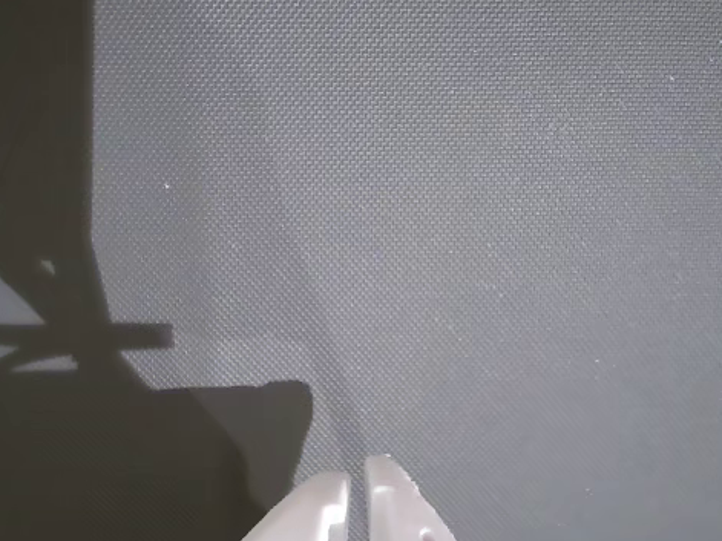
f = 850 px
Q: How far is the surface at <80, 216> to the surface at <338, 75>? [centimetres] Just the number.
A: 4.9
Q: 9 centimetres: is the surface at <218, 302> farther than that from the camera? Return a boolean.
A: True
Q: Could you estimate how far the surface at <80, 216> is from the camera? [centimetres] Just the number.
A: 13.6
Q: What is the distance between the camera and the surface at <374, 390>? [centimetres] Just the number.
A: 14.1
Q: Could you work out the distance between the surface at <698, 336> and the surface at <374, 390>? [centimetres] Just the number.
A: 5.8
